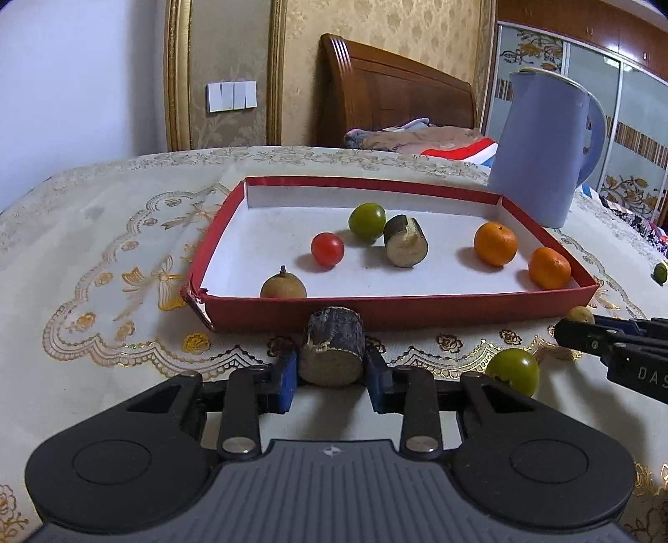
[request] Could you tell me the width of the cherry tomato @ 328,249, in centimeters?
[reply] Something like 2.5 cm.
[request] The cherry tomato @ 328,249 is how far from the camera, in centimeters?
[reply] I'd estimate 23.9 cm.
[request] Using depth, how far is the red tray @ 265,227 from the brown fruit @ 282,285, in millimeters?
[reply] Just about 125 mm.
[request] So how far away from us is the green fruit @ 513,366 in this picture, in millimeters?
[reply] 142 mm.
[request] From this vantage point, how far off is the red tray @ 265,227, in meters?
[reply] That's 0.295 m.
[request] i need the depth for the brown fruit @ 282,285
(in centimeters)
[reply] About 18.7 cm.
